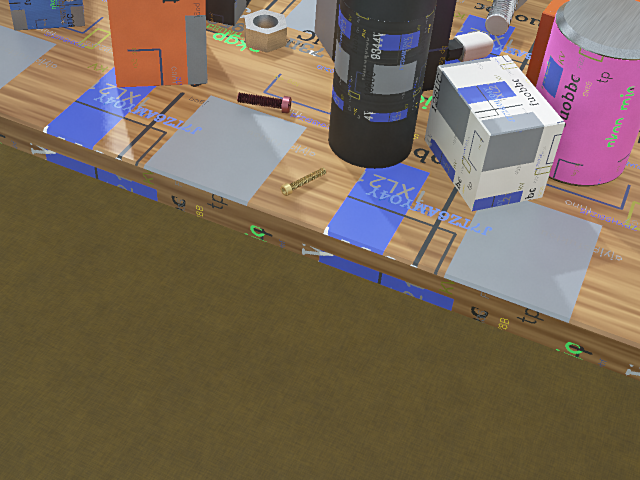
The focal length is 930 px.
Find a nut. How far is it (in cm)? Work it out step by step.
Pixel: (265, 30)
Opposite edges: (244, 31), (286, 31)
Size in pixels = 286 - 244 = 42 px
True size: about 3.3 cm
Distance = focal length * true size / size in pixels = 930 * 3.3 / 42 = 73.1 cm
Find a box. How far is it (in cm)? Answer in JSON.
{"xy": [492, 132], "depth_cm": 56.8}
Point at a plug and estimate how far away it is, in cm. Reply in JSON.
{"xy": [469, 47], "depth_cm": 72.7}
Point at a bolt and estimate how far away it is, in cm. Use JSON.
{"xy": [301, 182], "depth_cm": 61.3}
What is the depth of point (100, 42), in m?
0.72
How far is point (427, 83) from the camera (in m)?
0.70
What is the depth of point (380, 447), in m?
1.43
